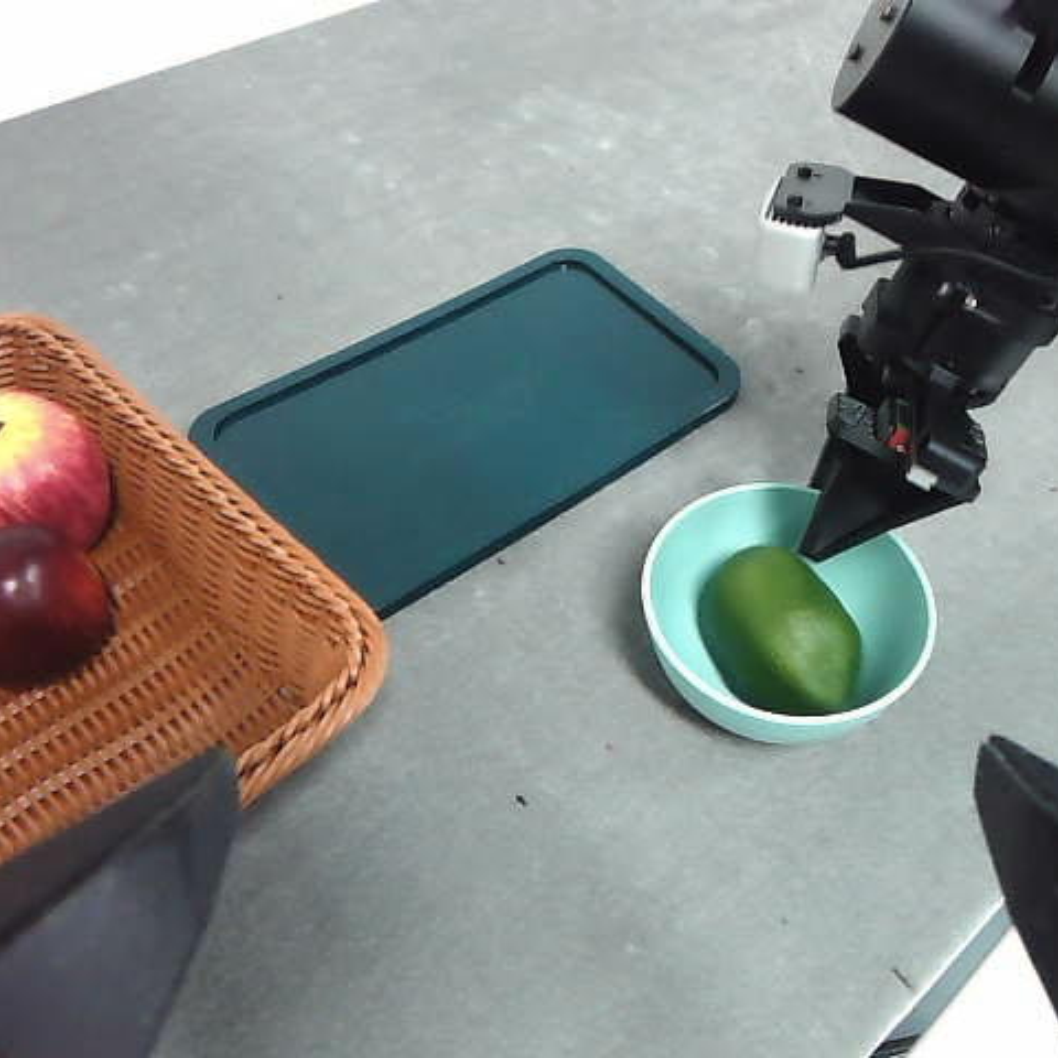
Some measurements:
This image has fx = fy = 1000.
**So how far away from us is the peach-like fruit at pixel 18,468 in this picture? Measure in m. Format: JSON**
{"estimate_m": 0.410}

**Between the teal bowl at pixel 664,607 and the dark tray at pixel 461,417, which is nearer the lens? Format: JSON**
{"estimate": "teal bowl"}

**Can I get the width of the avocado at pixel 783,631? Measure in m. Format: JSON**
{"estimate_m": 0.054}

